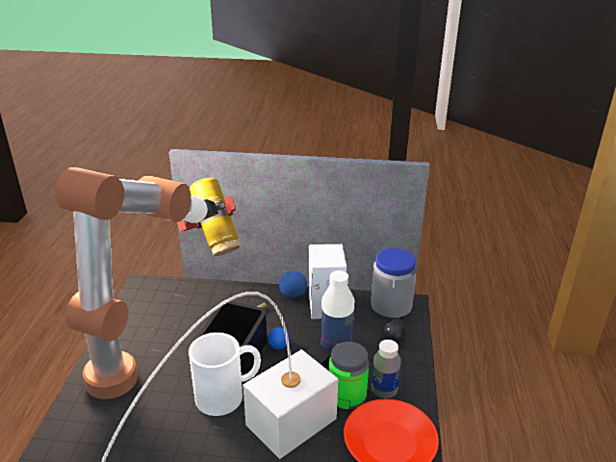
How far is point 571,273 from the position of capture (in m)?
2.20

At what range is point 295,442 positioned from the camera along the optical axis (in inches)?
36.85

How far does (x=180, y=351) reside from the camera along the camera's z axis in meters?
1.12

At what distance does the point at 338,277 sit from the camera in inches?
40.76

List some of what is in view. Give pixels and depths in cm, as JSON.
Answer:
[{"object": "mug", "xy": [222, 379], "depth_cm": 95.8}]

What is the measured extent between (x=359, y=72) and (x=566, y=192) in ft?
6.47

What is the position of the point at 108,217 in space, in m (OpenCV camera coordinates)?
(-0.289, -0.020, 0.897)

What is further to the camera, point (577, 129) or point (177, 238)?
point (577, 129)

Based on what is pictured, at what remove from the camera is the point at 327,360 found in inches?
41.77

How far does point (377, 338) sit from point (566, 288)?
1.35 metres

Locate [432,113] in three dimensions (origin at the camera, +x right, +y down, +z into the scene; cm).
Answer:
(88.3, -83.5, 439.2)

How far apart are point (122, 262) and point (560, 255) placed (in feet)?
6.66

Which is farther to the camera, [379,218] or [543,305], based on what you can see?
[543,305]

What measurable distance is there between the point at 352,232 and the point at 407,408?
2.296 ft

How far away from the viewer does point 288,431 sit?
909mm

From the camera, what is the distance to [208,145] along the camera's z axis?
392.1 cm

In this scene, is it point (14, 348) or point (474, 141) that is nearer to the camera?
point (14, 348)

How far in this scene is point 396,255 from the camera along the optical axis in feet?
3.87
